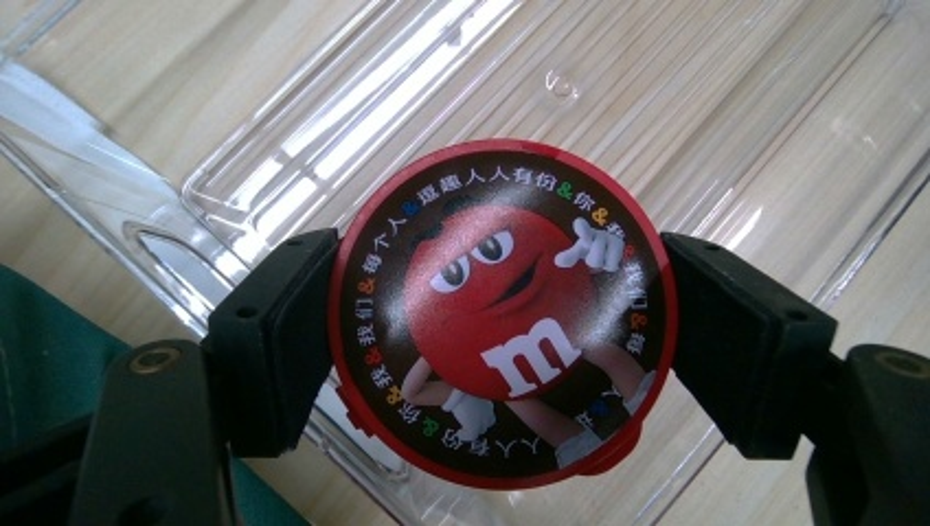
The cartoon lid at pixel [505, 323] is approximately 5.7 centimetres in width.
